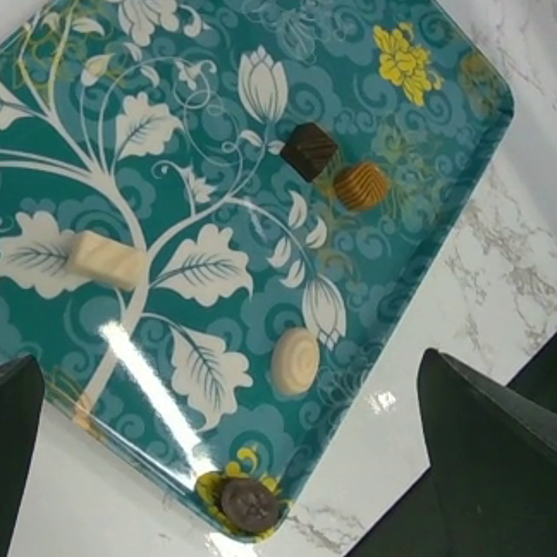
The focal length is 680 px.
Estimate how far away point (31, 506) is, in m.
0.32
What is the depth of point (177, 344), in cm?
35.7
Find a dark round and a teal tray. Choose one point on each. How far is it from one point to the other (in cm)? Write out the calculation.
Dark round: at (248, 504), depth ≈ 34.0 cm
Teal tray: at (251, 11), depth ≈ 41.5 cm
Offset in the image plane ≈ 28.0 cm
Depth offset = 41.5 − 34.0 = 7.5 cm
Total distance = √(offset in the image plane² + depth offset²) = √(28.0² + 7.5²) = 29.0 cm
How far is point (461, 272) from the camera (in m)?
0.46
